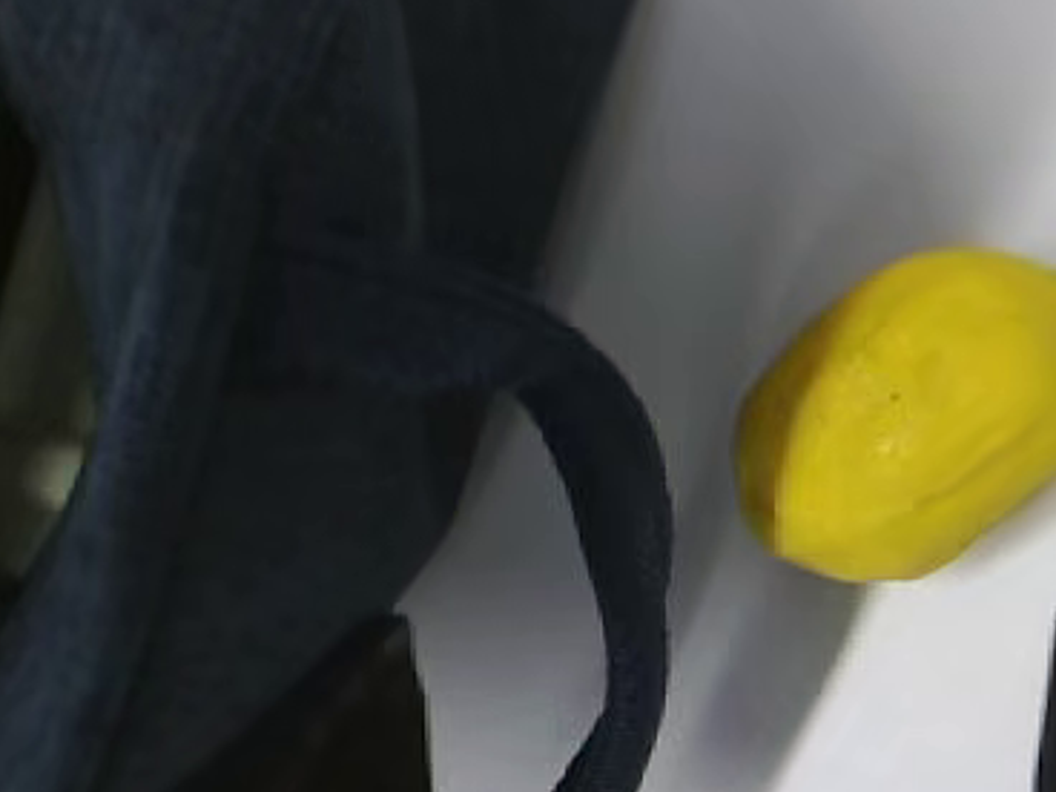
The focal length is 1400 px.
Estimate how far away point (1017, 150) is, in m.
0.263
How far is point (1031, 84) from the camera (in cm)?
26.3
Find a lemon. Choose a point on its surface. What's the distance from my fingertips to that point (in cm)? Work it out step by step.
Where the fingertips would meet: pixel (721, 707), depth ≈ 12.1 cm
Lemon: pixel (942, 391), depth ≈ 22.6 cm
Forward = object depth - fingertip depth = 22.6 - 12.1 = 10.5 cm
Right of the fingertips ≈ 3.4 cm
Down from the fingertips ≈ -2.9 cm
Distance = √(forward² + right² + down²) = √(10.5² + 3.4² + (-2.9)²) = 11.4 cm
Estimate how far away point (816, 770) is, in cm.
27.5
